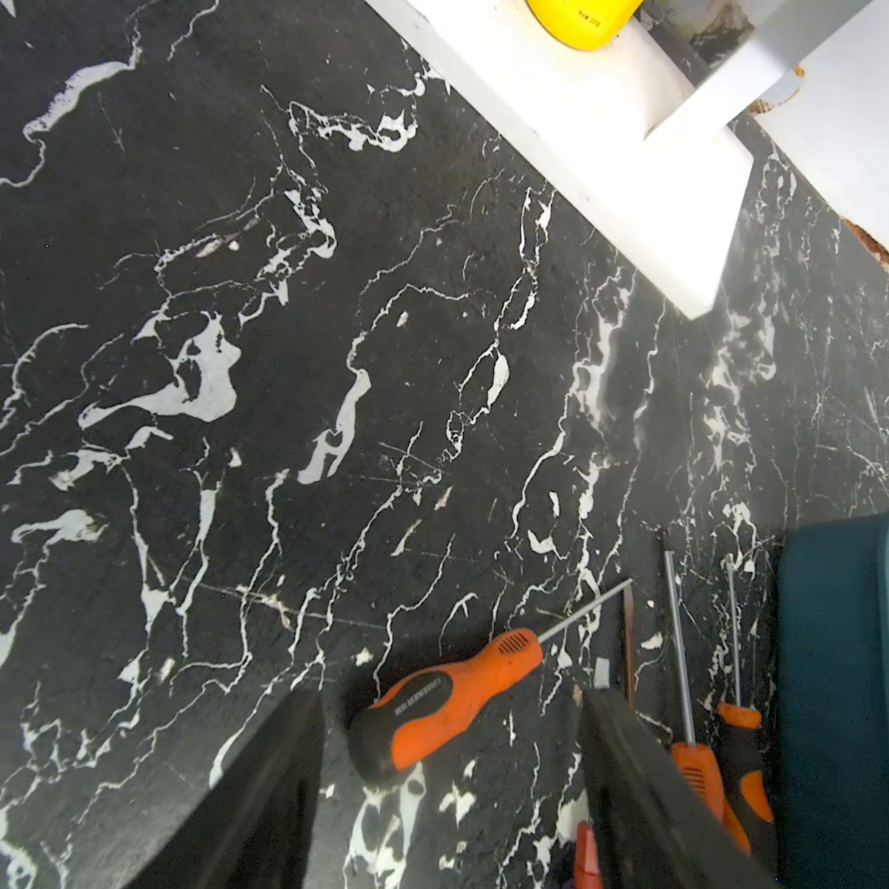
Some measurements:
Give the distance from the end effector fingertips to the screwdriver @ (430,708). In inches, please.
Around 3.7 inches to the screwdriver @ (430,708).
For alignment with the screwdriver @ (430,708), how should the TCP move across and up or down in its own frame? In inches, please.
The gripper should go 0.4 inches left and 3.0 inches down.
